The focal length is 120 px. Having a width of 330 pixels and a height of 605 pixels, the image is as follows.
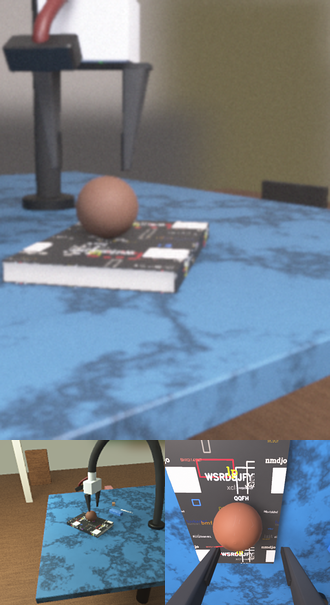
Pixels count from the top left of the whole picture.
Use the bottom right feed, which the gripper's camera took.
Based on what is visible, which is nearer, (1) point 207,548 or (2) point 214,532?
(2) point 214,532

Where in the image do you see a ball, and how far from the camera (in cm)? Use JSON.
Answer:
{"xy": [237, 527], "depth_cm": 13.1}

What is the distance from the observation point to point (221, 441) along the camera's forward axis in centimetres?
14.1

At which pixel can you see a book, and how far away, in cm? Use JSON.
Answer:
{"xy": [224, 483], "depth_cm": 16.7}

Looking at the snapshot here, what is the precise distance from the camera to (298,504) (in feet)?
0.644

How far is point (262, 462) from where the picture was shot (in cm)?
14.9

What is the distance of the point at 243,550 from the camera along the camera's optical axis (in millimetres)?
150

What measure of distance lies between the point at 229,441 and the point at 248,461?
30 mm

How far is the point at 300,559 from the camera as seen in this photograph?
0.267m

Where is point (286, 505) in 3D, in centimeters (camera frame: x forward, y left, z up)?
(19.9, -6.8, 2.9)

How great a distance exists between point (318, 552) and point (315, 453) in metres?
0.202

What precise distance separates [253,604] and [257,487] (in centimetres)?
39.5

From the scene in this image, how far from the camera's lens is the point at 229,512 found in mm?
137

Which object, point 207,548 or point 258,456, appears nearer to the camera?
point 258,456

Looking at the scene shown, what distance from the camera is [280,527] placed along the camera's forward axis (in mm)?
224

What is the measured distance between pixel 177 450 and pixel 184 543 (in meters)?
0.179

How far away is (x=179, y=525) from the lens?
23.5 cm

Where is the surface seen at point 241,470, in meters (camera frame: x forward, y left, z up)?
(0.157, 0.008, 0.069)
